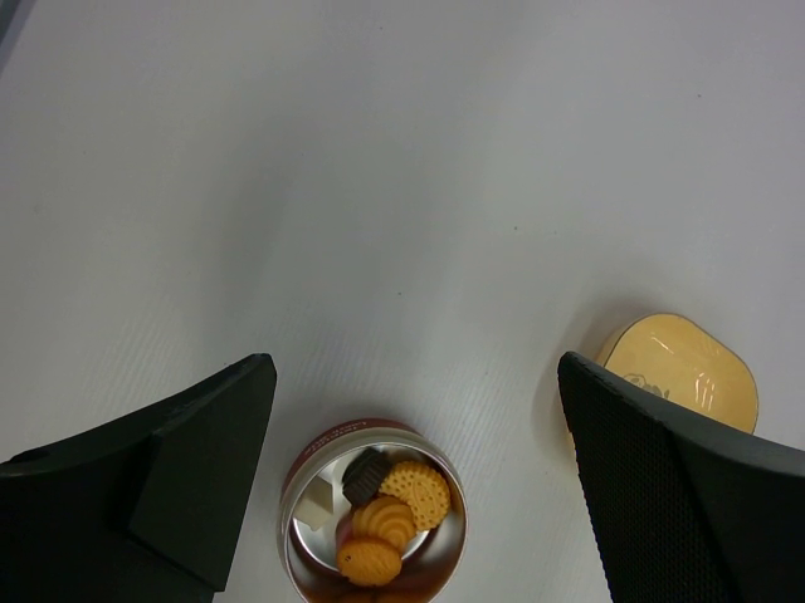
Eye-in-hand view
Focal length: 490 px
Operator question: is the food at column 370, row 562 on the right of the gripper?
No.
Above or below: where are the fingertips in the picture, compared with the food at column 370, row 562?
Above.
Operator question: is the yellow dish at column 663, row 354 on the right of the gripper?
Yes.
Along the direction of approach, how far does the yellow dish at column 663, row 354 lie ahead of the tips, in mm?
136 mm.
